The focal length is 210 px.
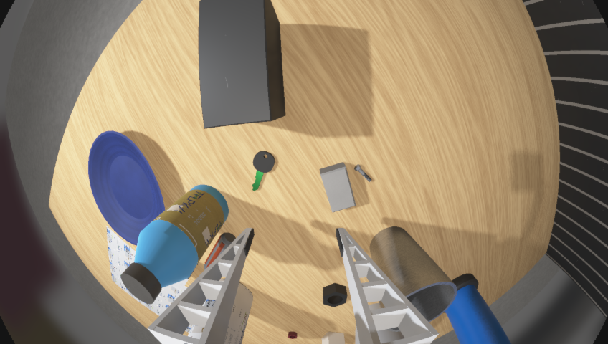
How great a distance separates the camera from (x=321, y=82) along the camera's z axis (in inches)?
7.08

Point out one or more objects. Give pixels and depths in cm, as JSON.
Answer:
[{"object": "cup", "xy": [412, 272], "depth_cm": 14.4}, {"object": "block", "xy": [338, 186], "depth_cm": 19.1}, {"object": "nut", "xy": [334, 291], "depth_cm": 24.1}, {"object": "screwdriver", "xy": [219, 247], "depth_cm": 21.6}, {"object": "box", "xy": [239, 62], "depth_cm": 10.9}, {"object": "bolt", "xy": [362, 173], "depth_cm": 20.1}]

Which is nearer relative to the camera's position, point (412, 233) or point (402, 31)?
point (402, 31)

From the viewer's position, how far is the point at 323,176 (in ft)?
0.619

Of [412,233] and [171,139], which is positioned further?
[412,233]

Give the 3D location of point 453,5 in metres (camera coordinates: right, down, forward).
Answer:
(0.171, -0.191, 0.140)

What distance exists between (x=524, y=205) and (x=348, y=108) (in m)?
0.364

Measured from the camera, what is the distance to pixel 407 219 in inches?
8.74

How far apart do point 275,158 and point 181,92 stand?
124mm

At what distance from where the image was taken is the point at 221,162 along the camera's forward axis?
206 mm

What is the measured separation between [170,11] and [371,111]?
0.251 metres

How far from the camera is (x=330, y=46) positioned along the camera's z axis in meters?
0.169

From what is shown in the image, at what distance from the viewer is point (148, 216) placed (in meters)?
0.228

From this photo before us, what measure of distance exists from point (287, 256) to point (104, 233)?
0.362 metres

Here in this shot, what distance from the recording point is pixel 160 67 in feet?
0.571

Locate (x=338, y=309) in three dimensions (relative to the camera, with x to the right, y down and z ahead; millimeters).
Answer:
(53, 216, 276)

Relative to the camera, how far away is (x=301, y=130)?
0.195m

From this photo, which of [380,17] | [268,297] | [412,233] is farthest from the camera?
[268,297]
